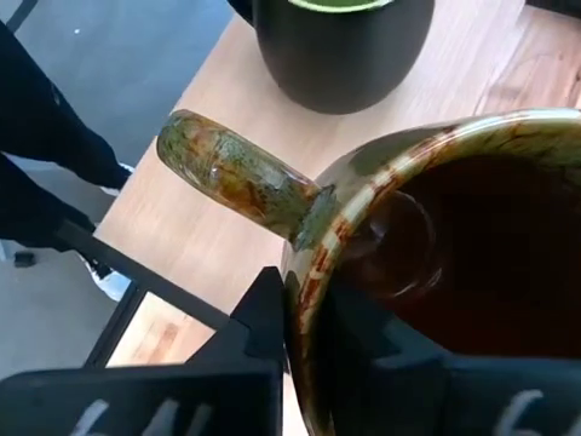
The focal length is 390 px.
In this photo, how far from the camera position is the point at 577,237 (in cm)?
12.7

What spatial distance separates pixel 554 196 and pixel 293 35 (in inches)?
5.42

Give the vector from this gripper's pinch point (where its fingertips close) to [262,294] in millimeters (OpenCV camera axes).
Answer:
(-10, -2, -23)

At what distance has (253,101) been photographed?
0.289 m

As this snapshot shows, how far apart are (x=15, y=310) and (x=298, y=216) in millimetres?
1376

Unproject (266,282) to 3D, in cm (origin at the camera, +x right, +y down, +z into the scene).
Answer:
(-0.6, 1.6, 9.5)

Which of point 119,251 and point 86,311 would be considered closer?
point 119,251

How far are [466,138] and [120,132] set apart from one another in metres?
1.391

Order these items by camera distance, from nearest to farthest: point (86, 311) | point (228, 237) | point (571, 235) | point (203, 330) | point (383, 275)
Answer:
point (571, 235) < point (383, 275) < point (228, 237) < point (203, 330) < point (86, 311)

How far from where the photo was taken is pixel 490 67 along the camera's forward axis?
280mm

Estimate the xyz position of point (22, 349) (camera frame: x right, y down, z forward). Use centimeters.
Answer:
(-80.8, 39.5, 112.1)

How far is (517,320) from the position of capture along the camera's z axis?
0.143m

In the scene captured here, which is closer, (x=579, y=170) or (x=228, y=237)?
(x=579, y=170)

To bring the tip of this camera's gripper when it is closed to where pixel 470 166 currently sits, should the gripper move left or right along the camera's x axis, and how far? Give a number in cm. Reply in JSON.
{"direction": "right", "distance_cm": 5.5}

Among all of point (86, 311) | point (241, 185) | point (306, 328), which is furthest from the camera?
point (86, 311)

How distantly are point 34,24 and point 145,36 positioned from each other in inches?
19.22

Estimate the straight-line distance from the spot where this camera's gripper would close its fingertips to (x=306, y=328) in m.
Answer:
0.028

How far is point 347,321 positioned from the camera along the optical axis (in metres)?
0.077

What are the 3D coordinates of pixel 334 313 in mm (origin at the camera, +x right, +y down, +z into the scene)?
(9, 20, 84)

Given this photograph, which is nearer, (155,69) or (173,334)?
(173,334)

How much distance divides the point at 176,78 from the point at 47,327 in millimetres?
901

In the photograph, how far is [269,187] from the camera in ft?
0.344

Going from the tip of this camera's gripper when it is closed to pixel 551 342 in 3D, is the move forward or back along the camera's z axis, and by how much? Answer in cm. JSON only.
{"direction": "forward", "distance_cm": 2.5}

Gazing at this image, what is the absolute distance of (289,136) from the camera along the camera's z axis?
0.278m

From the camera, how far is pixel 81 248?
0.793ft

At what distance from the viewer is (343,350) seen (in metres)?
0.080

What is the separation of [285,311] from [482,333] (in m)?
0.096
